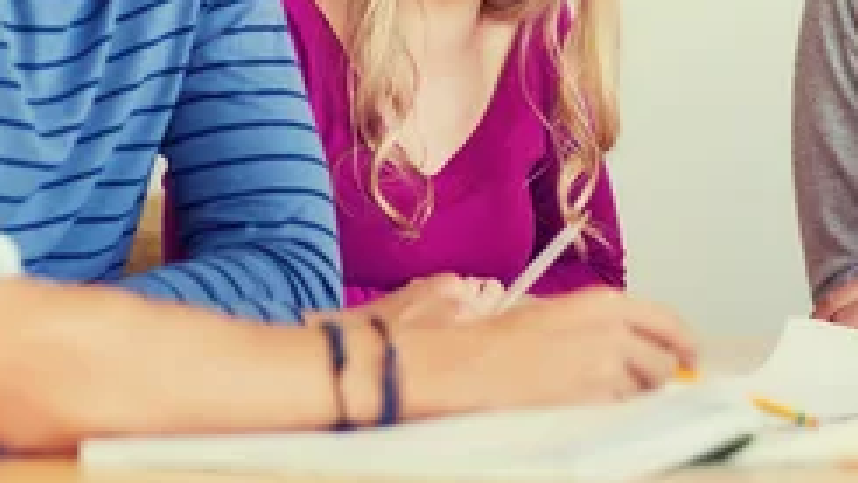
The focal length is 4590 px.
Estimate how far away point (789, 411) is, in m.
2.262
